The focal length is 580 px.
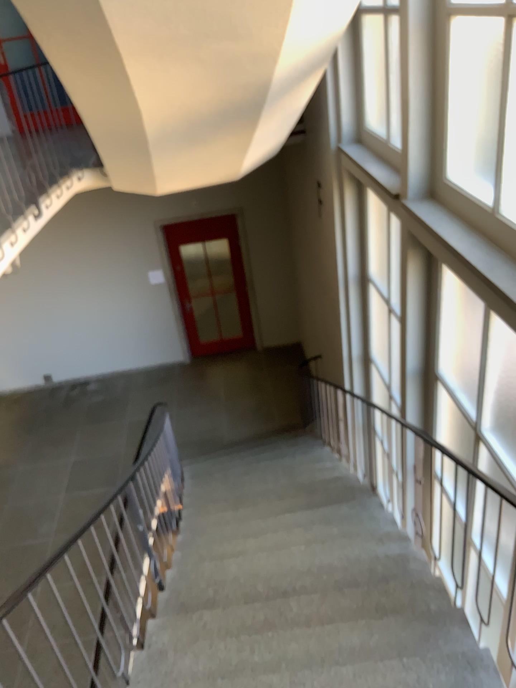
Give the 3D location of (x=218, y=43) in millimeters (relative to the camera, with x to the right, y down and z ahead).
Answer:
(-180, -1352, 2662)

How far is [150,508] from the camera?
349cm

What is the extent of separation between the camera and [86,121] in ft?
11.8

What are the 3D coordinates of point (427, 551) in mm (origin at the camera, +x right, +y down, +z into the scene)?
(1056, 1327, 3578)

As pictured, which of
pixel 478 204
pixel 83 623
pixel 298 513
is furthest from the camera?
pixel 298 513

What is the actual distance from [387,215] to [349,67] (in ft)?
3.89

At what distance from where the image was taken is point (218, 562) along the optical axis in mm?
3812

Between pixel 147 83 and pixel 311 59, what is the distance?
95 centimetres

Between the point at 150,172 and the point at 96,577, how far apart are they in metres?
3.16

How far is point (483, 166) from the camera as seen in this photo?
104 inches

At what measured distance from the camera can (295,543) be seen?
394 cm

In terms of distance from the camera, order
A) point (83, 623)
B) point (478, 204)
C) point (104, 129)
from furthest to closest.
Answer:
point (104, 129) → point (478, 204) → point (83, 623)

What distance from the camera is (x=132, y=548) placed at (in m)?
3.10

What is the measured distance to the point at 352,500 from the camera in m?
4.73

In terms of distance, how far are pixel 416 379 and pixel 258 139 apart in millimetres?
2133

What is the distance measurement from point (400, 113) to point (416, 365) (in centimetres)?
164

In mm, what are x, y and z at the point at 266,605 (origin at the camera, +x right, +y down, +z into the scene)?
(51, 1458, 3143)

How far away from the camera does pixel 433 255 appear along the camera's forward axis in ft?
10.7

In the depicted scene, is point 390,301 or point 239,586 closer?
point 239,586

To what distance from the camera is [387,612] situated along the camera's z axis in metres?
2.90

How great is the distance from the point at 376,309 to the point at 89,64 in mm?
3009

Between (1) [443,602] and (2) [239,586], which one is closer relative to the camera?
(1) [443,602]

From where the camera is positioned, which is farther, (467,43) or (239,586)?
(239,586)
